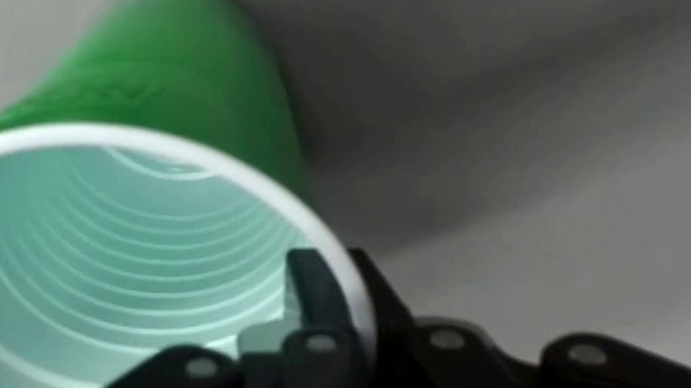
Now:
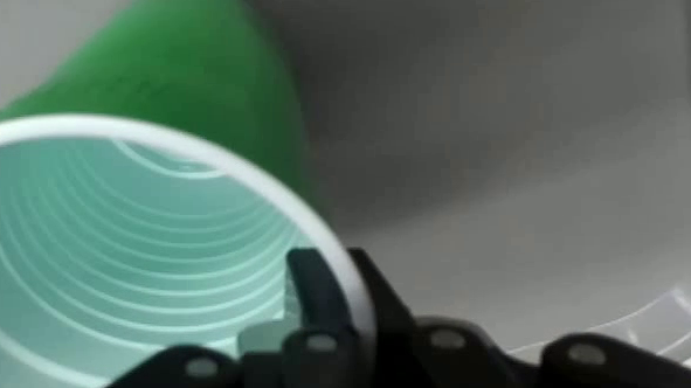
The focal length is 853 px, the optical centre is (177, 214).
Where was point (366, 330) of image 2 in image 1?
on the gripper
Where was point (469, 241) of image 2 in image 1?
out of view
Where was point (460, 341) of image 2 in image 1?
on the gripper
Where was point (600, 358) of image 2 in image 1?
on the gripper
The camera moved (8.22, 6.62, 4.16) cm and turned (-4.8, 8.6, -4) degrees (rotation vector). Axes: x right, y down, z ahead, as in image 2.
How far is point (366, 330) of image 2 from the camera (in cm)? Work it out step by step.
Match in image 1: it moves with the camera, so can't triangulate
Estimated depth ≈ 13.6 cm
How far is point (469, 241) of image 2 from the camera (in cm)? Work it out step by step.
Match in image 1: out of view, so can't triangulate
Estimated depth ≈ 30.6 cm
